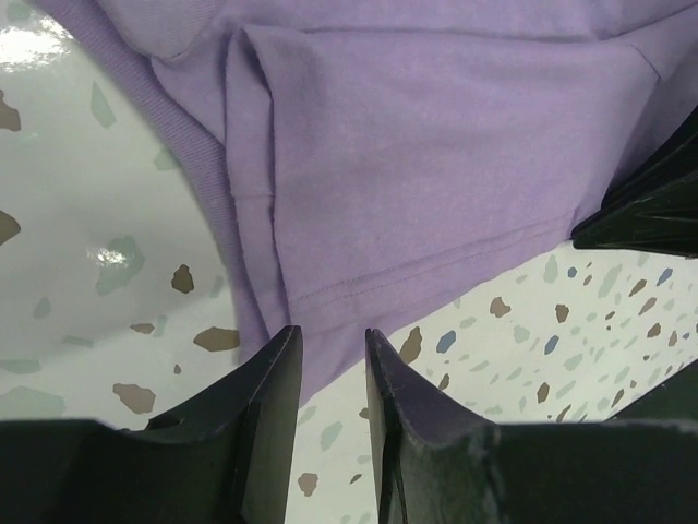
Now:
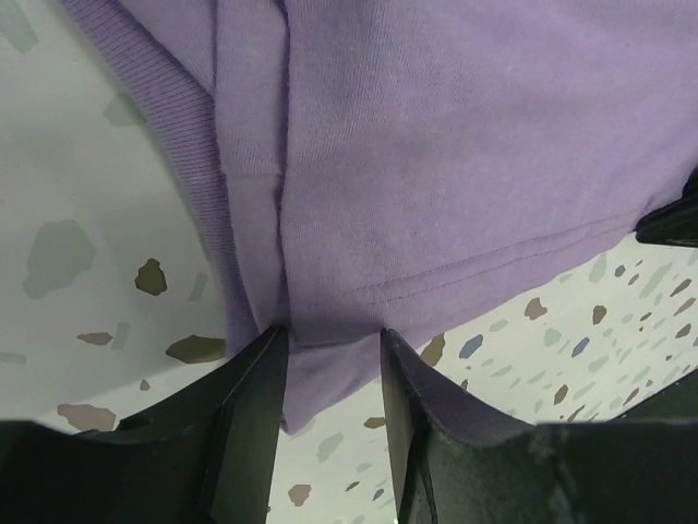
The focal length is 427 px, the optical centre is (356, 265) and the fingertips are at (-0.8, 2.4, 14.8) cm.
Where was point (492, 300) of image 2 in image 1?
[448, 291]
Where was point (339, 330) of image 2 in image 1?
[327, 319]
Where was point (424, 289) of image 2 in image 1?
[390, 282]
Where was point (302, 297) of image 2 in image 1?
[296, 292]
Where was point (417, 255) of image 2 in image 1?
[381, 255]
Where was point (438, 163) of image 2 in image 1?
[388, 184]
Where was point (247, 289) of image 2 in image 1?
[254, 288]
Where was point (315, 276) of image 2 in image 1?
[304, 275]
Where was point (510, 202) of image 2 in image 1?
[452, 212]
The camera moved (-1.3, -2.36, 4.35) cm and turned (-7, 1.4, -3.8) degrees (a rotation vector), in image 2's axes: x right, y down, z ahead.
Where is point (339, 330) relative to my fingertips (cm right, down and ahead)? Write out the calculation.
In image 1: (327, 319)
Lens distortion: small
With the camera's turn undone = (327, 319) rotated by (7, -1.4, 3.8) degrees = (315, 264)
Shift in y = 264 - 330 = -66 px
Pixels from centre = 264 - 265 = -1 px
Depth = (focal length * move down - pixels from centre * move ahead) / shift = (427 * (-2.36) - (-1) * 4.35) / (-66) = (-1007.72 - (-4.35)) / (-66) = -1003.37 / (-66) = 15.2 cm
Right of the camera = (x - centre x) * depth / focal length = (339 - 356) * 15.2 / 427 = -0.6 cm
Down from the camera = (y - centre y) * depth / focal length = (330 - 265) * 15.2 / 427 = 2.3 cm
Offset = (right, down, depth) - fingertips = (-0.6, 2.3, 15.2) - (-0.8, 2.4, 14.8) = (0.2, -0.1, 0.4) cm
Between the fingers? yes
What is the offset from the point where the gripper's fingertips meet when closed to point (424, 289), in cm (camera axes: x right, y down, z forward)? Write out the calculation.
In image 1: (390, 282)
Lens distortion: small
With the camera's turn undone = (390, 282) rotated by (7, -1.4, 3.8) degrees = (380, 232)
Shift in y = 232 - 289 = -57 px
Pixels from centre = 232 - 265 = -33 px
Depth = (focal length * move down - pixels from centre * move ahead) / shift = (427 * (-2.36) - (-33) * 4.35) / (-57) = (-1007.72 - (-143.55)) / (-57) = -864.17 / (-57) = 15.2 cm
Right of the camera = (x - centre x) * depth / focal length = (424 - 356) * 15.2 / 427 = 2.4 cm
Down from the camera = (y - centre y) * depth / focal length = (289 - 265) * 15.2 / 427 = 0.9 cm
Offset = (right, down, depth) - fingertips = (2.4, 0.9, 15.2) - (-0.8, 2.4, 14.8) = (3.2, -1.5, 0.4) cm
Between the fingers? maybe
